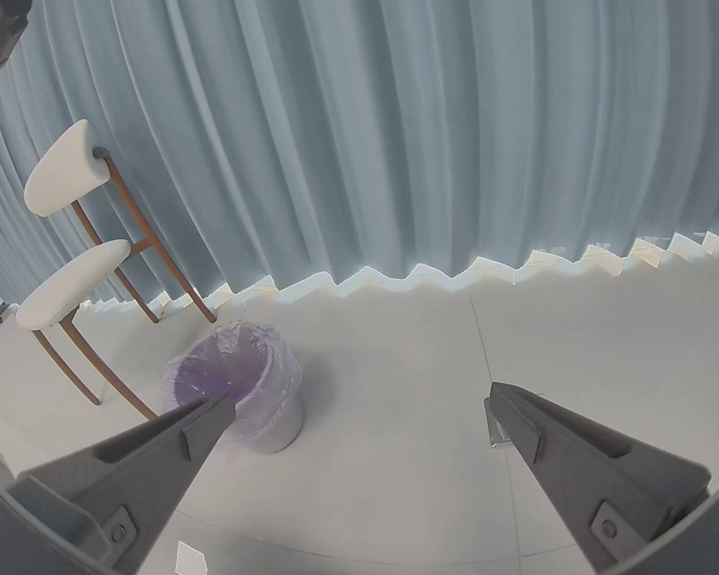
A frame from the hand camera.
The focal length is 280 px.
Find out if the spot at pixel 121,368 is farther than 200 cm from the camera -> no
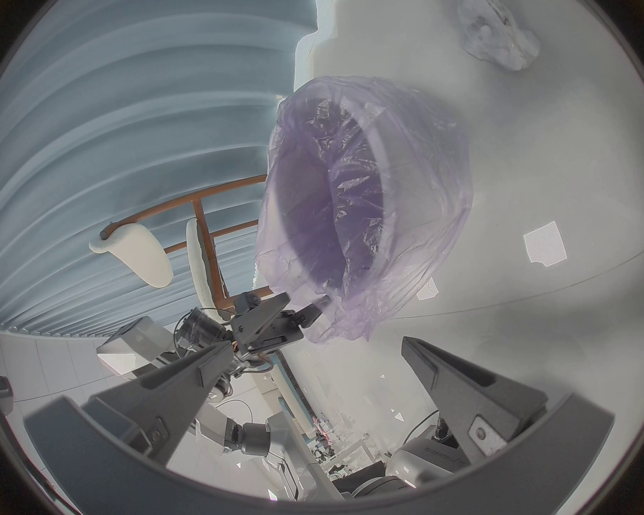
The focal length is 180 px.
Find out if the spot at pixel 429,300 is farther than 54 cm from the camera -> no
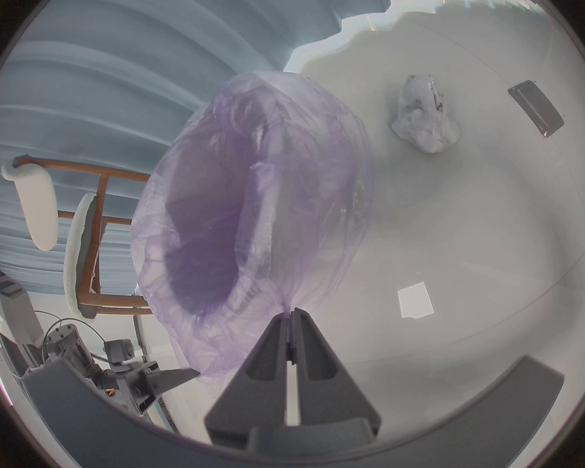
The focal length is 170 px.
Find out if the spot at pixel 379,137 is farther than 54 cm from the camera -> no
